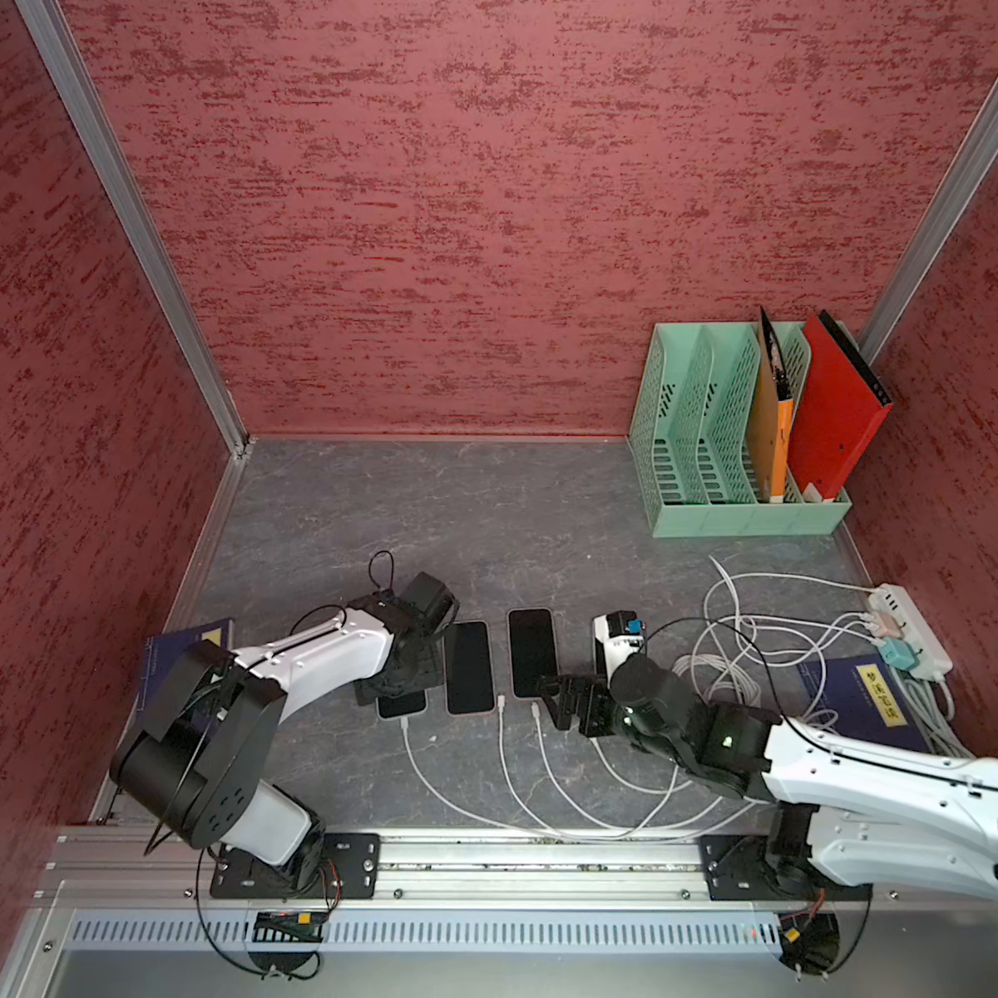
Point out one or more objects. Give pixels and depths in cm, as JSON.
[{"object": "green file organizer rack", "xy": [683, 426], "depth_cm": 118.1}, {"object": "orange folder", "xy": [772, 458], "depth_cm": 95.3}, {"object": "red folder", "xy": [825, 445], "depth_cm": 95.0}]
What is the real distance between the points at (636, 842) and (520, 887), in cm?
16.1
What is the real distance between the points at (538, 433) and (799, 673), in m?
0.650
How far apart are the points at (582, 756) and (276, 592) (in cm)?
55.5
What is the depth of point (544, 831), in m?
0.786
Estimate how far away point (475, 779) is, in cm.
82.4
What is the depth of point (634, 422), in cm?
120.4
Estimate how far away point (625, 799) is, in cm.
81.3
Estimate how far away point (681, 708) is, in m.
0.600
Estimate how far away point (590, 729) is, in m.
0.699
